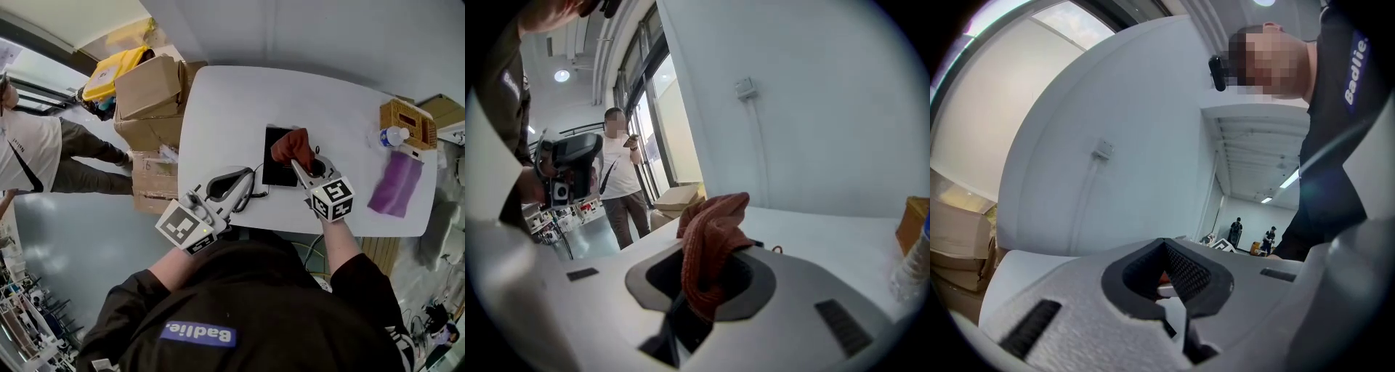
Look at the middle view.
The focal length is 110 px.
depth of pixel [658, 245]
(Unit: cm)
34.6 centimeters
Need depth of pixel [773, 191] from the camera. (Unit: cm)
43.2 centimeters
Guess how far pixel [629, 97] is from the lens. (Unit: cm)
156.0 centimeters
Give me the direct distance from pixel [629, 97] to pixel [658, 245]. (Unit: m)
2.542 meters
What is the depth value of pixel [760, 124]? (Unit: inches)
15.0 inches
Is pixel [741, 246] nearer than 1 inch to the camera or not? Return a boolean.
false
